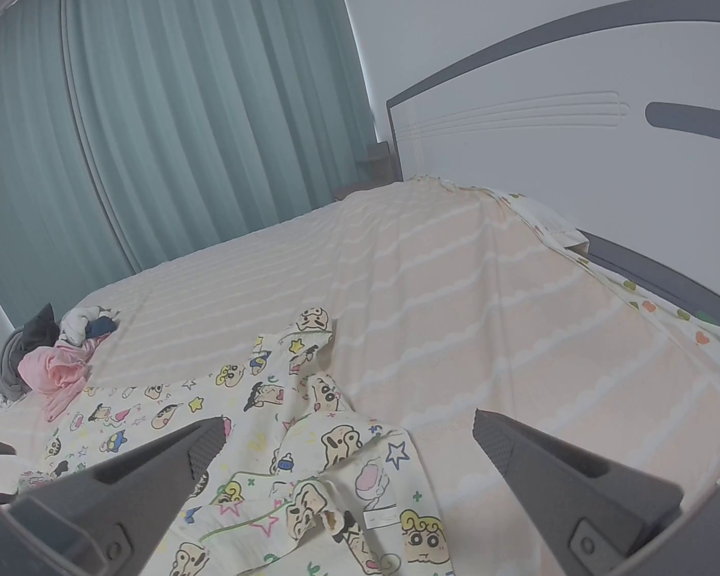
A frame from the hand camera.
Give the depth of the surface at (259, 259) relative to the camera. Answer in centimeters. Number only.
83.1
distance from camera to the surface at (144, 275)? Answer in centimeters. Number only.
109.9
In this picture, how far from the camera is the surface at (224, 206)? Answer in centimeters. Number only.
142.8
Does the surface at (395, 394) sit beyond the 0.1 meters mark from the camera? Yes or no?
Yes.
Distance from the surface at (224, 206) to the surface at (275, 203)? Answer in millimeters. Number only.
310
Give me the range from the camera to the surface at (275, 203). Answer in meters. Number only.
1.528
